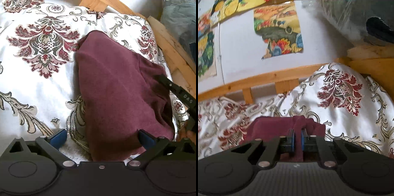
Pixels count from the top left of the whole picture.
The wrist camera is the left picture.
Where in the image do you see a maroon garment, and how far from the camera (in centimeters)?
(116, 93), 17.0 centimeters

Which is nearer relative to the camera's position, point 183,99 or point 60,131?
point 60,131

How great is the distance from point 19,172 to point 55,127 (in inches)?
4.30

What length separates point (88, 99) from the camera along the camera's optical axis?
166 millimetres

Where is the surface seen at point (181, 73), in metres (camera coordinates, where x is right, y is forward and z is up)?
(0.381, 0.410, 0.121)

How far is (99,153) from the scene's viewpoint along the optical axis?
142mm

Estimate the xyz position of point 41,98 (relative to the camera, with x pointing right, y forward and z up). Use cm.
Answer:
(-8.6, 15.8, 0.0)

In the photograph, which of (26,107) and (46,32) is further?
(46,32)

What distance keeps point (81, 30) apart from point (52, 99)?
202mm

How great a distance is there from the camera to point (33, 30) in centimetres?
18.4

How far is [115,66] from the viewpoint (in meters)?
0.20

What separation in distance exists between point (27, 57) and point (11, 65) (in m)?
0.04

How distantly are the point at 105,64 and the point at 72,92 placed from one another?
0.253 feet

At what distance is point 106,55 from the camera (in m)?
0.21

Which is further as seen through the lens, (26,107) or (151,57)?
(151,57)

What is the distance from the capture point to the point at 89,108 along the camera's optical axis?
16.3 centimetres

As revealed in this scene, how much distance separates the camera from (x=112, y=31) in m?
0.34

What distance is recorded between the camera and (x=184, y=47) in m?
0.35
